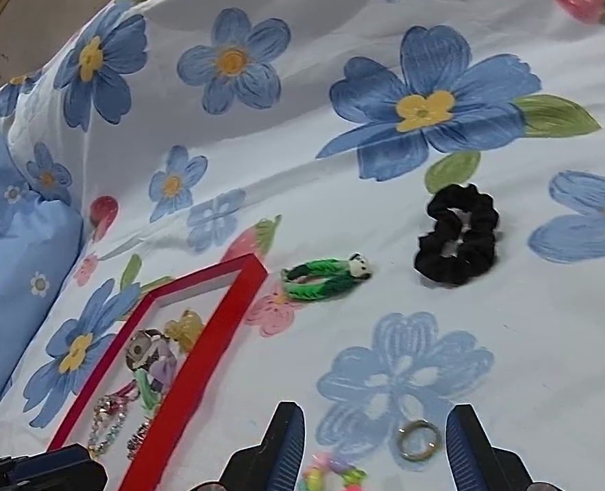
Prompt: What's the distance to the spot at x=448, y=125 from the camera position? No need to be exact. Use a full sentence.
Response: The spot at x=448, y=125 has a depth from the camera of 16 in.

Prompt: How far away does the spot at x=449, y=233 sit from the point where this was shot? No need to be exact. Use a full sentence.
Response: Along the camera's viewing axis, the spot at x=449, y=233 is 11 in out.

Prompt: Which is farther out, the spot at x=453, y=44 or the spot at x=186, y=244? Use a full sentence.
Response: Between the spot at x=453, y=44 and the spot at x=186, y=244, the more distant from the lens is the spot at x=186, y=244.

